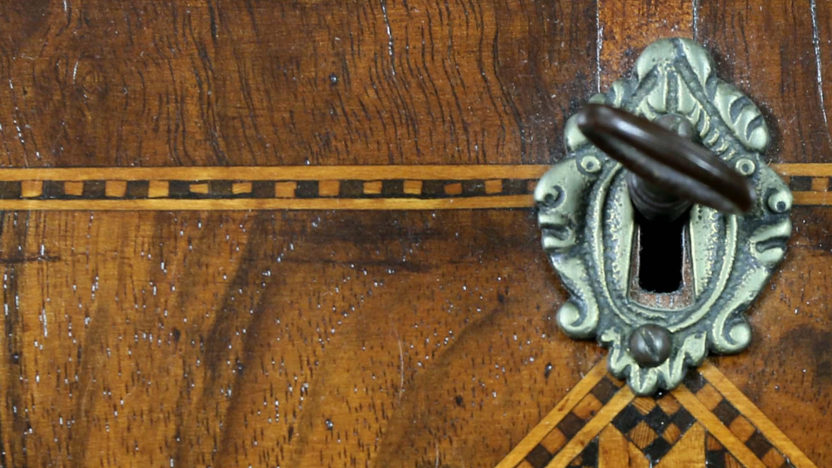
the ornate metal keyhole plate span across - 4 centimeters
the ornate metal keyhole plate camera distance - 28 centimeters
